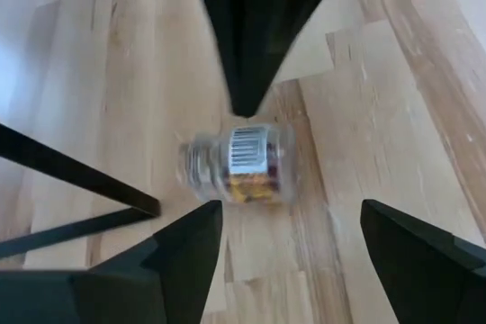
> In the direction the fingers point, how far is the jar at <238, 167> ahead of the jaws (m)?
0.032 m
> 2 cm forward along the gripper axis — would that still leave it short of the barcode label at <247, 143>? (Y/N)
Y
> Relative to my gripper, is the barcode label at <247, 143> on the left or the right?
left
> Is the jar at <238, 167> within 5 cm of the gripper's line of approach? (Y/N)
Y
